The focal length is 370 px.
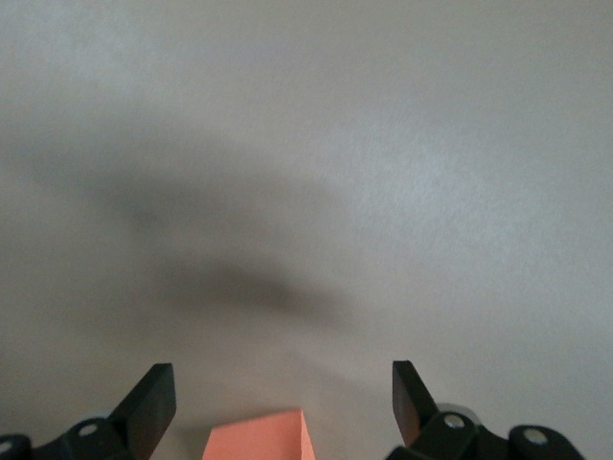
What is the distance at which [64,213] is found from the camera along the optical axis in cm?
22.2

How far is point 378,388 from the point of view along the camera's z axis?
238 millimetres

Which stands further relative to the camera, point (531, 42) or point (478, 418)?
point (478, 418)

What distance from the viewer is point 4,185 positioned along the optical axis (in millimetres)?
220

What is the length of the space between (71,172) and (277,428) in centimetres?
20.0

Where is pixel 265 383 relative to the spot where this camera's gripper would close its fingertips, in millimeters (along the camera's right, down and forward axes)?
(-17, 38, 74)

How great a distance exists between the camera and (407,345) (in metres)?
0.23

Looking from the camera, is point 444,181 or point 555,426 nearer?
point 444,181

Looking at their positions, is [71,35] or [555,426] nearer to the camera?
[71,35]

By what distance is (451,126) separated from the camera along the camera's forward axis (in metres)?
0.22

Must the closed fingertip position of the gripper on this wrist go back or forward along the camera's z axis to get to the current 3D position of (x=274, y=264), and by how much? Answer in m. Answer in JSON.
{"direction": "forward", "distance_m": 0.064}

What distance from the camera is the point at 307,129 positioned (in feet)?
0.71

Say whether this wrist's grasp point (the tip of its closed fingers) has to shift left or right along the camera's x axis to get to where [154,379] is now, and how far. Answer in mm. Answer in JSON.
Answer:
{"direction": "left", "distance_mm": 45}

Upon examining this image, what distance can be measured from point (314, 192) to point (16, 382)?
0.743 feet

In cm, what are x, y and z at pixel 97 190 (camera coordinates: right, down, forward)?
(-12.7, -2.5, 22.0)

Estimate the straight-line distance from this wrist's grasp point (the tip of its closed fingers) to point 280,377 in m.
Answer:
0.08

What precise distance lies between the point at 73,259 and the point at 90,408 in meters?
0.10

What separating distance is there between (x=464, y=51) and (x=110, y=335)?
0.28 meters

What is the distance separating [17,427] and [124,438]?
0.20 meters

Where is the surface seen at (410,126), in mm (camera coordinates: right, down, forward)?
(60, -61, 217)

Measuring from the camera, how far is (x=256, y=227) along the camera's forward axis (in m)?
0.22

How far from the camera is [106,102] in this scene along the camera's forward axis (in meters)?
0.21

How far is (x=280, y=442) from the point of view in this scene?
0.713ft

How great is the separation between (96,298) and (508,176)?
26.3 centimetres

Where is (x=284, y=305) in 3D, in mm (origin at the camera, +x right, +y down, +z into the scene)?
(-15, 46, 231)
